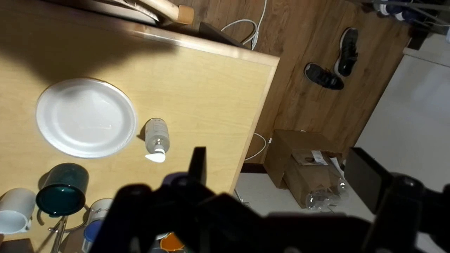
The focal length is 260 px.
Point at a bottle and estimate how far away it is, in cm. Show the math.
Pixel: (157, 138)
Edges: (145, 141), (169, 139)
Apparent size = √((169 − 145)² + (141 − 139)²) = 24 px
Physical size ≈ 5.8 cm
Depth = focal length × physical size ÷ apparent size = 260 × 5.8 ÷ 24 = 62.8 cm
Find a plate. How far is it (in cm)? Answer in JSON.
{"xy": [87, 117], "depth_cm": 63.3}
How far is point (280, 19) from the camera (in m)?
1.490
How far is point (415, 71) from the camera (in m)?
1.814
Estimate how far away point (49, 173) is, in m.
0.645
